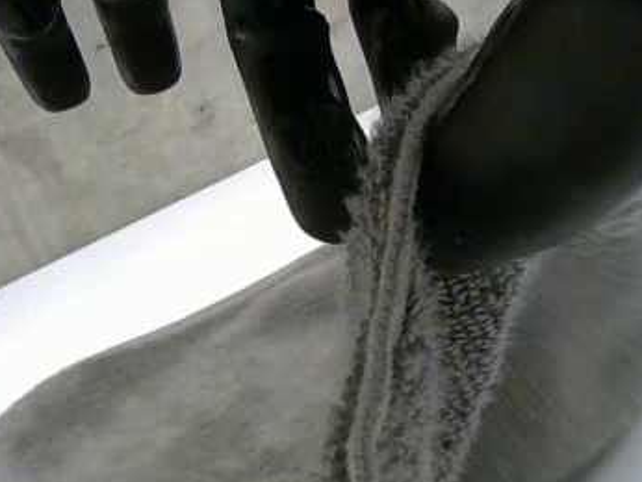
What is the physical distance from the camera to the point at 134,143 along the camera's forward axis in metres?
0.756

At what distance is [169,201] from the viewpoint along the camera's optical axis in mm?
782

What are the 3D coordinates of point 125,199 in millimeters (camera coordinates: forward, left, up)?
(755, 197, 41)

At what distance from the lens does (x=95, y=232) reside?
739mm

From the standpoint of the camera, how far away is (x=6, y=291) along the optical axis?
2.207ft

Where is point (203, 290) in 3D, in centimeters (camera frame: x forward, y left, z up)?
(54.3, 8.6, -3.7)

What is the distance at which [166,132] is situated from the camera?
77.4 centimetres

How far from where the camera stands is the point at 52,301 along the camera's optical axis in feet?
2.018

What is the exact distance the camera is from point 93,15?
0.720 m

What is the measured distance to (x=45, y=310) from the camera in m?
0.596

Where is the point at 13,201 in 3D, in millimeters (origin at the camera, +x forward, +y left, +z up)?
(694, 283, 36)

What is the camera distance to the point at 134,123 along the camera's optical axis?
2.472 ft
